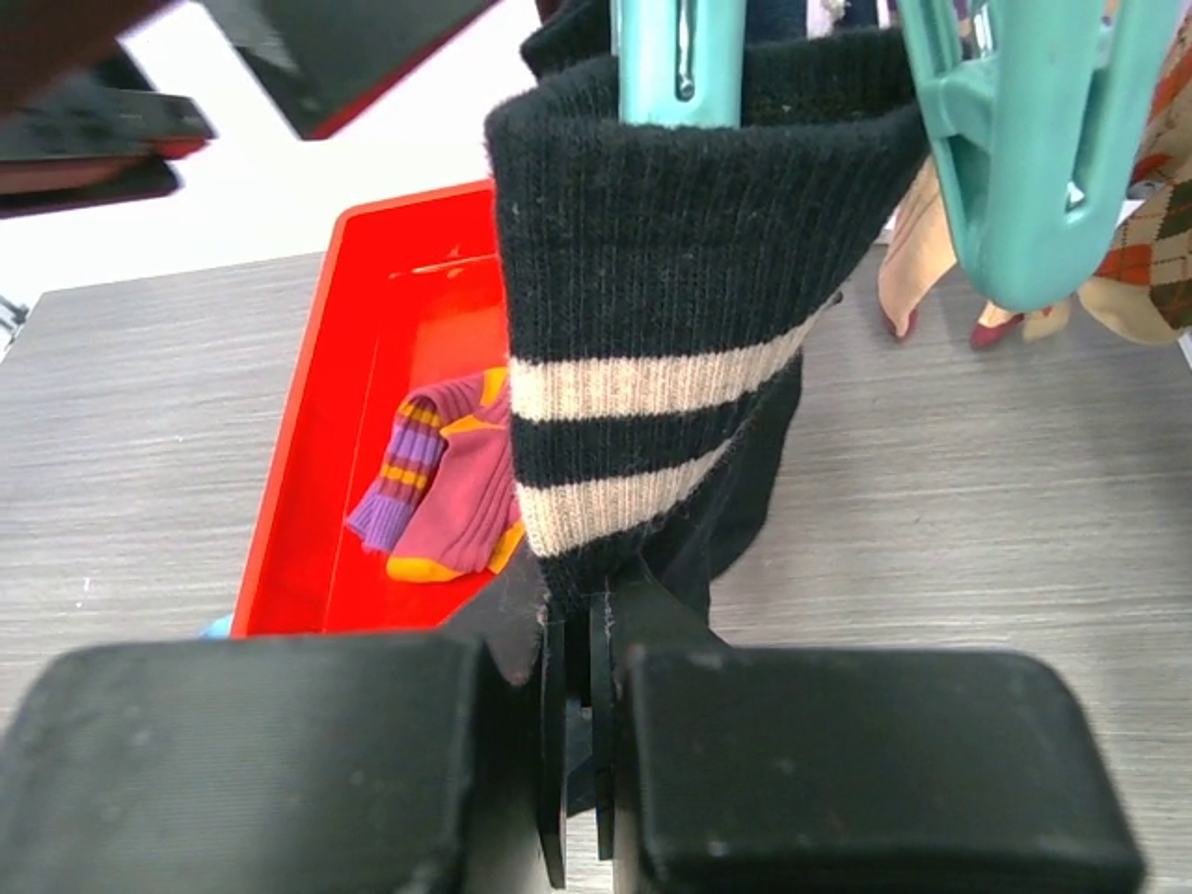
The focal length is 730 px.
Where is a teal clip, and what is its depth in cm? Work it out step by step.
Position in the image: (680, 47)
Opposite edges: (619, 64), (742, 64)
Size in pixels = 742 - 619 = 123 px
Physical size ≈ 1.4 cm
Depth = focal length · physical size / size in pixels = 730 · 1.4 / 123 = 8.3 cm
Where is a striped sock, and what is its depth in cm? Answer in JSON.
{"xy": [673, 259], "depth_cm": 7.8}
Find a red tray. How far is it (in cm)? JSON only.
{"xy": [406, 315], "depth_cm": 68.7}
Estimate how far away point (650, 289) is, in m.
0.079
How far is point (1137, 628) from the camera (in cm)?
42.3
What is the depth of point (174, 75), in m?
0.610
